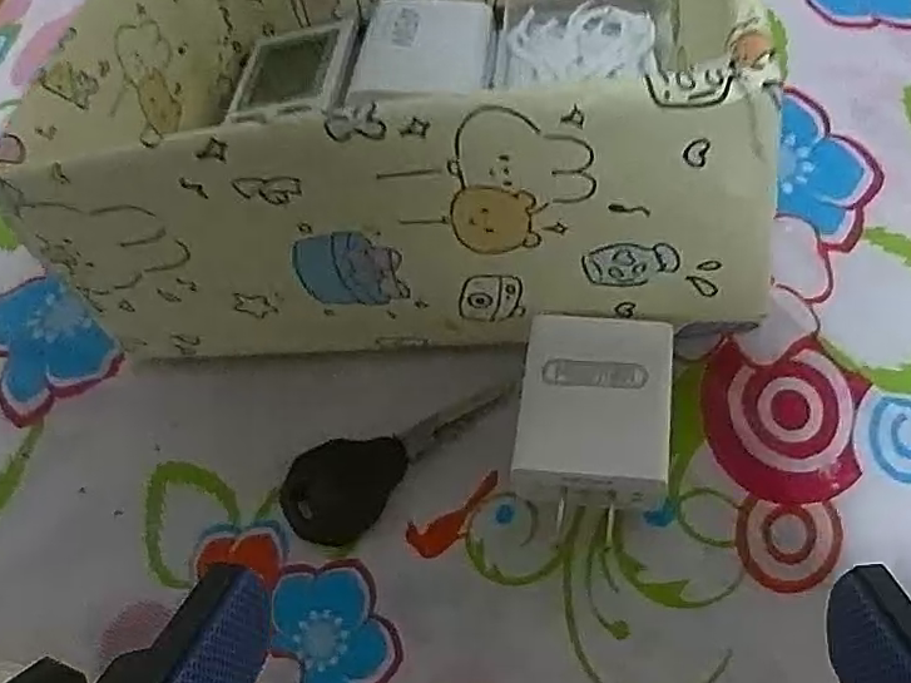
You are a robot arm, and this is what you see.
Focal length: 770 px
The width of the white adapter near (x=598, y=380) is 38 mm.
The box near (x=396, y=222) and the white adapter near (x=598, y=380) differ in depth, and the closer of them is the box.
